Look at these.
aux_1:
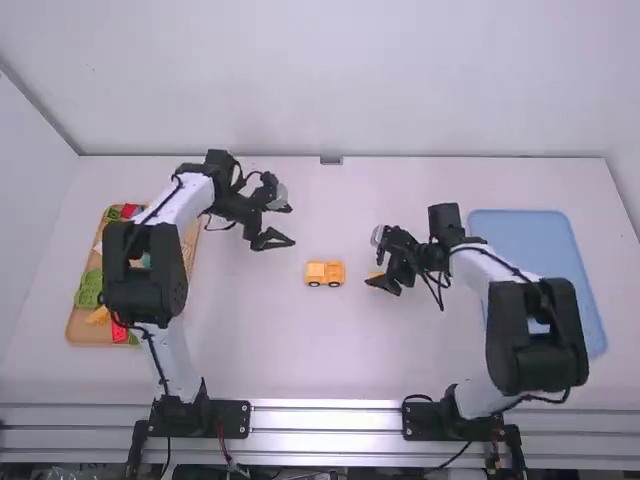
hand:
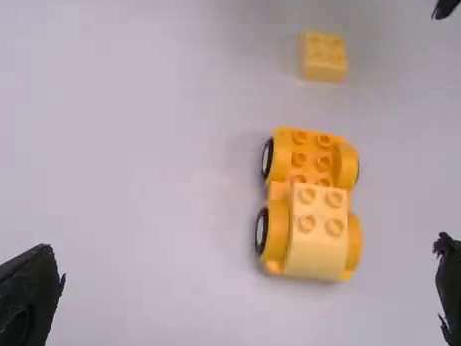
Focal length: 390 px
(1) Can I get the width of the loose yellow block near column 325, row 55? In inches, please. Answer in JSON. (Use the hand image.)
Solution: {"value_in": 1.4}
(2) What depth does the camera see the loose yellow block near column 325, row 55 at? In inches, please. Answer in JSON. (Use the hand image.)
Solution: {"value_in": 12.2}
